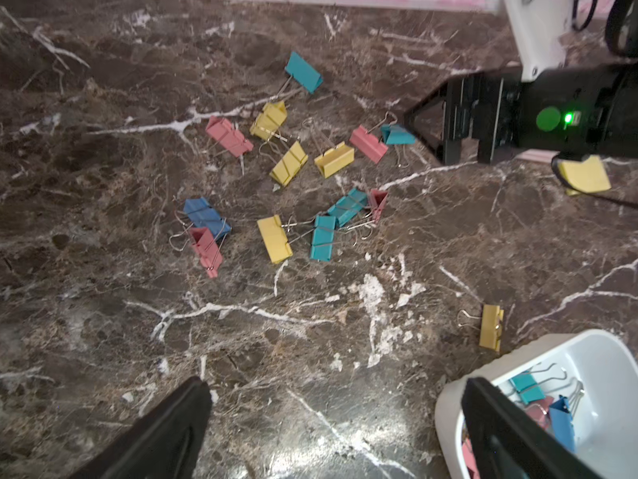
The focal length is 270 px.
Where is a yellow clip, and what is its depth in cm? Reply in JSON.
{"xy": [337, 157], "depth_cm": 35.4}
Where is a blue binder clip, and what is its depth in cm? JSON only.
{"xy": [300, 70], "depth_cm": 38.0}
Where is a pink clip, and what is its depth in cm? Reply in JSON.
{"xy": [221, 130], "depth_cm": 30.9}
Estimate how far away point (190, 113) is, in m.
0.351
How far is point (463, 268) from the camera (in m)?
0.369
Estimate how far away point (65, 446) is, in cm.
25.6
